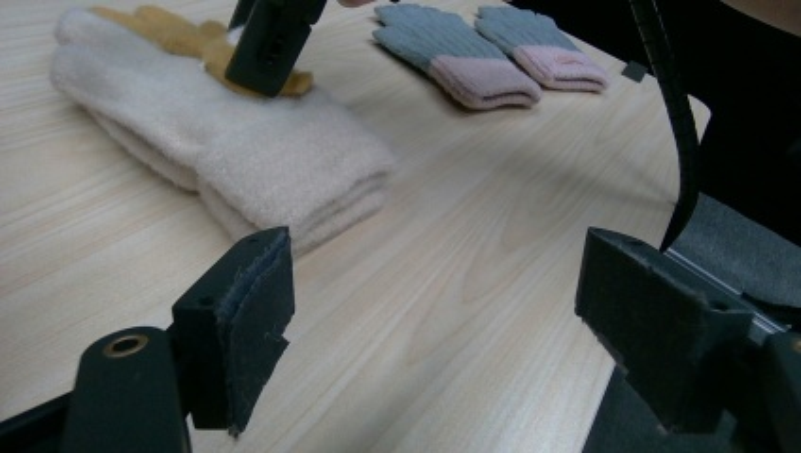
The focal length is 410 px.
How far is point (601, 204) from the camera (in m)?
0.258
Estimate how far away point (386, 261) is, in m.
0.190
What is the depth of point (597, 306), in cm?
9.3
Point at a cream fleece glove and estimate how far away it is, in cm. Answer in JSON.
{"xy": [237, 142], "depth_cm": 17.0}
